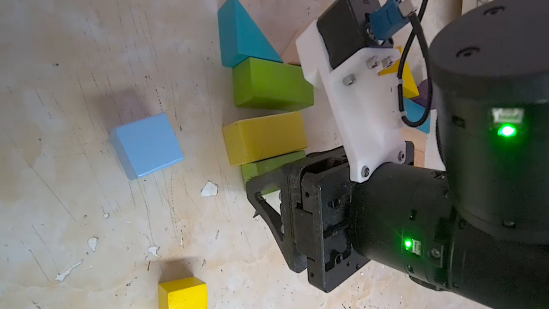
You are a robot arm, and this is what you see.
the pale blue cube measured width ... 3.5 cm
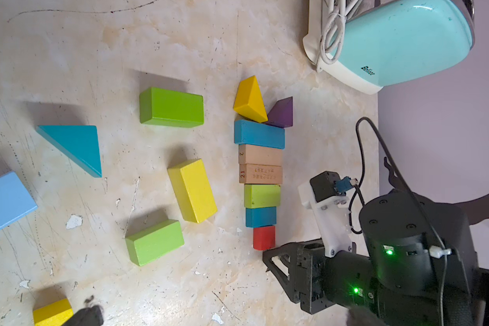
the yellow bar measured width ... 3.9 cm
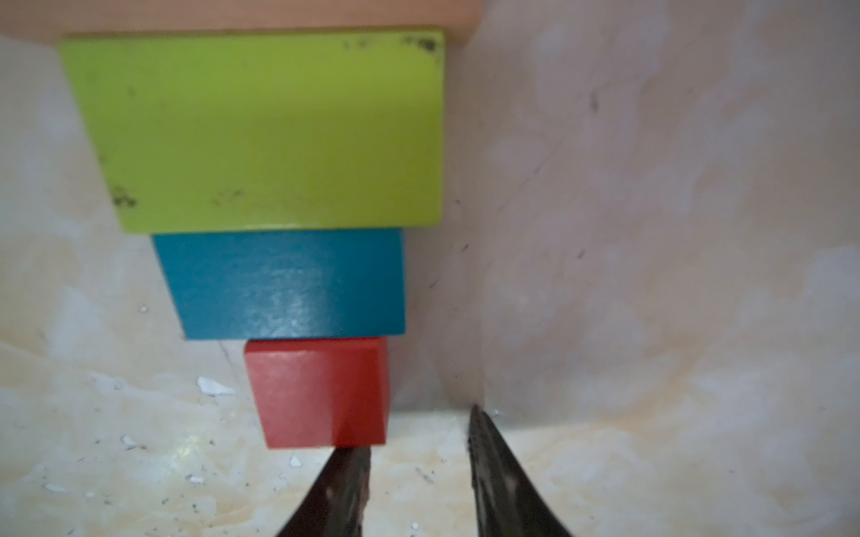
the teal block @ (284, 284) measured width ... 2.3 cm
